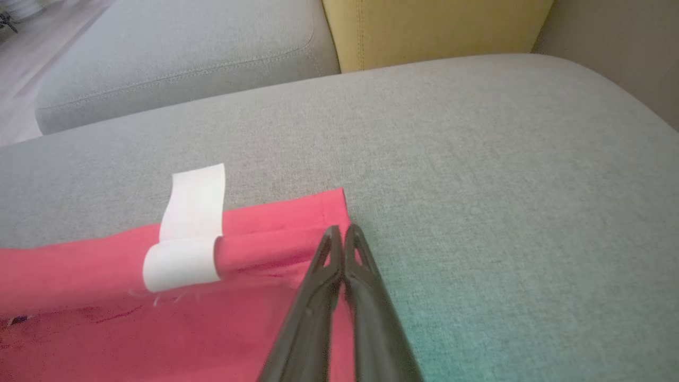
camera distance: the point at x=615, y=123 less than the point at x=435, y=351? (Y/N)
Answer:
N.
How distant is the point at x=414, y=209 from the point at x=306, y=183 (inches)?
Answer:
3.1 inches.
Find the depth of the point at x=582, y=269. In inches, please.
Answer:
5.7 inches.
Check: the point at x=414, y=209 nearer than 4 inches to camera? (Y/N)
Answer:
N.
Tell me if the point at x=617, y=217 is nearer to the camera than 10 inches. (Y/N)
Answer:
Y.
